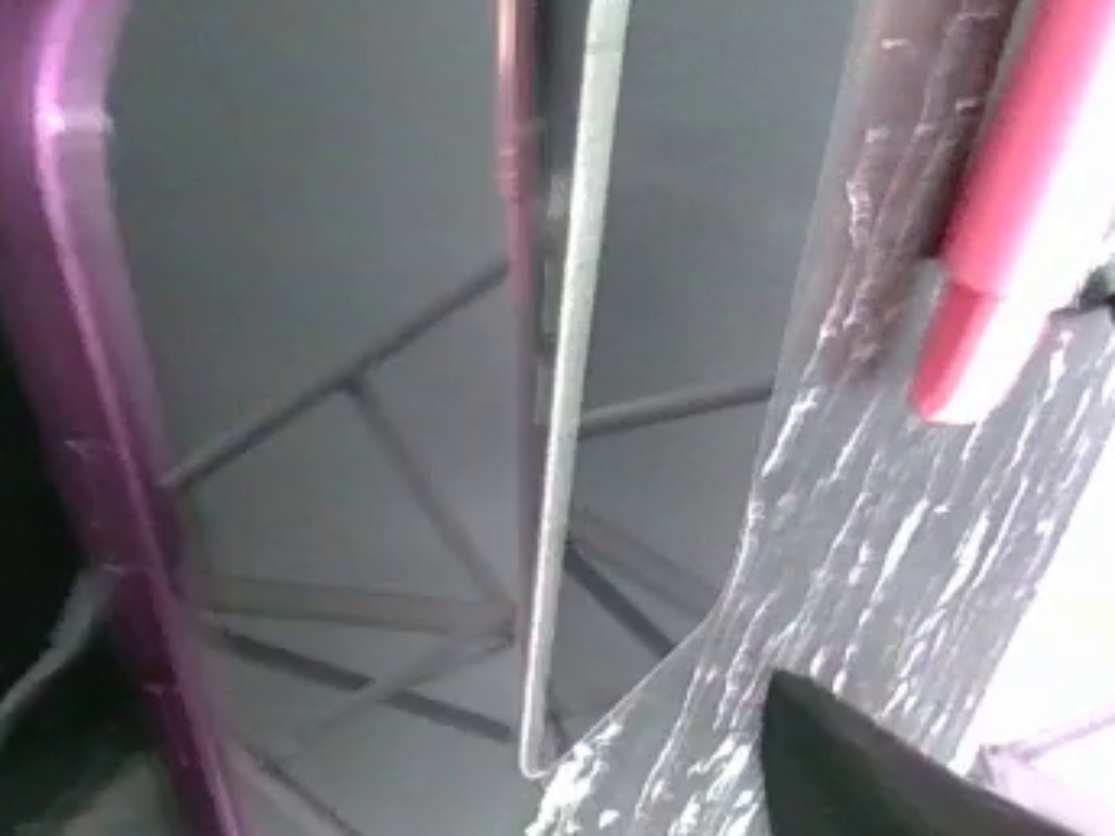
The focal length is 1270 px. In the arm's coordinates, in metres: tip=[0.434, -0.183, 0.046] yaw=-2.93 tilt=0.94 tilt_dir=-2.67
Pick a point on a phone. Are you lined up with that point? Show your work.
Phone: at (241, 108)
Spot straight below the gripper: (383, 637)
Error right in the picture: about -0.017 m
Error up in the picture: about 0.071 m
Picture right, in the arm's axes = (cos(yaw), sin(yaw)) = (cos(-2.93), sin(-2.93)) = (-0.978, -0.210)
Picture up, in the arm's axes = (-sin(yaw), cos(yaw)) = (0.210, -0.978)
Move = error right * picture right + error up * picture up = -0.017 * (-0.978, -0.210) + 0.071 * (0.210, -0.978) = (0.032, -0.066) m
Goal = tip + move = (0.434, -0.183) + (0.032, -0.066) = (0.466, -0.249) m
Distance to move = sqrt(0.032^2 + (-0.066)^2) = 0.073 m
Lined up (within 0.02 m)? 0.073 >= 0.02, so no
